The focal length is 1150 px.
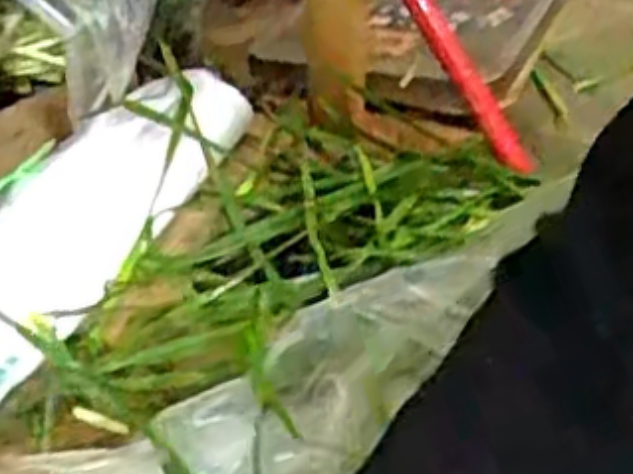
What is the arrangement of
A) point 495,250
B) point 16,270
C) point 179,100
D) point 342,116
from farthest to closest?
point 342,116 → point 179,100 → point 16,270 → point 495,250

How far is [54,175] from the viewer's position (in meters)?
0.844

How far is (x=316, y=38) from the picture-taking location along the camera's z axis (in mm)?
1363

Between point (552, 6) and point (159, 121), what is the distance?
58.3cm

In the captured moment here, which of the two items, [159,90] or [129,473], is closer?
[129,473]

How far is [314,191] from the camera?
89.9 cm

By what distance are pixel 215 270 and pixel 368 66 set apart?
42.2cm

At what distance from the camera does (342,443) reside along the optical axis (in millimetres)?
632

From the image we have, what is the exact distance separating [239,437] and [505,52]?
688mm

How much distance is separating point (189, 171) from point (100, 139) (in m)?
0.076

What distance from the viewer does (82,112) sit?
96.6cm

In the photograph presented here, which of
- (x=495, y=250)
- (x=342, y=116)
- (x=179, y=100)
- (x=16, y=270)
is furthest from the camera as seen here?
(x=342, y=116)

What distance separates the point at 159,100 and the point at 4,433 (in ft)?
1.109

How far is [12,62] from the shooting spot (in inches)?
40.99

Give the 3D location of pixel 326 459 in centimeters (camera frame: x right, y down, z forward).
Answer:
(0.5, 11.9, 63.0)

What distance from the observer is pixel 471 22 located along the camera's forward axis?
4.094 ft

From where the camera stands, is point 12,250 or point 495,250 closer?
point 495,250

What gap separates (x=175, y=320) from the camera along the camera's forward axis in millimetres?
793

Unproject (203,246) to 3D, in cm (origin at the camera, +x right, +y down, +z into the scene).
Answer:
(-8.5, 0.7, 86.5)

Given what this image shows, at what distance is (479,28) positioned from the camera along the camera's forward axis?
123.4 cm

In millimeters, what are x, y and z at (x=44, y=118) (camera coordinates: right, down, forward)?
(-247, -108, 1044)

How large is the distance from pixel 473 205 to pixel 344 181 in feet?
0.352
